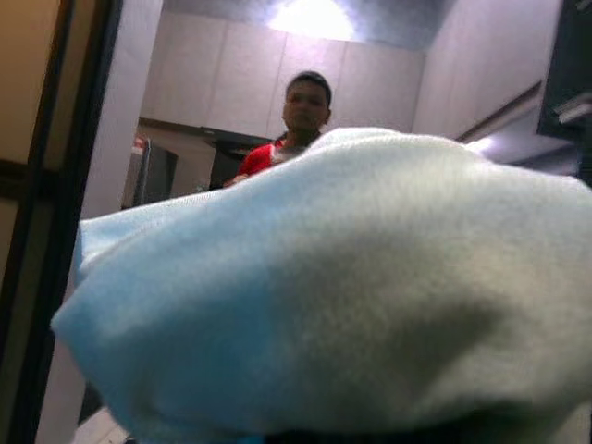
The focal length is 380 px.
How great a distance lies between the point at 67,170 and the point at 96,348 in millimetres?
1055

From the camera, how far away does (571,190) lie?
0.202ft

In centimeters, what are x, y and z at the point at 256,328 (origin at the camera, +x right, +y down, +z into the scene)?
(-0.6, 1.8, 5.9)

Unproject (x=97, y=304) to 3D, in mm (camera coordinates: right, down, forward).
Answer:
(-34, 15, 64)

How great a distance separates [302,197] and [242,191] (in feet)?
0.042

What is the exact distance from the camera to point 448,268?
0.057 metres

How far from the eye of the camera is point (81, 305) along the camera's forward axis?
65 millimetres

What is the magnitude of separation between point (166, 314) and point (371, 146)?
0.043 metres

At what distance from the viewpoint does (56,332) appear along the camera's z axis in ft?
0.223

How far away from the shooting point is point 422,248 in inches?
2.31

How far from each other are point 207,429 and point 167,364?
15 mm

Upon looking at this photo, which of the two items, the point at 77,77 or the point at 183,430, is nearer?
the point at 183,430

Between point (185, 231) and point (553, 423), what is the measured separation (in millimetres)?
65

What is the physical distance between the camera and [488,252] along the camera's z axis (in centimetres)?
5.7

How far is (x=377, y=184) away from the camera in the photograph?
0.061 m

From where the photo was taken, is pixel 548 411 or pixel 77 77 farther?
pixel 77 77

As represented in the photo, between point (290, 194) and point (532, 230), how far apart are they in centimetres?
3.9

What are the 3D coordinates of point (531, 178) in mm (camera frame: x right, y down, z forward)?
(39, -6, 63)

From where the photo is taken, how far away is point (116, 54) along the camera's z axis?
106.8 centimetres

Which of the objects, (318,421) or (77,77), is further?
(77,77)

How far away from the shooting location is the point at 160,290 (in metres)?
0.062
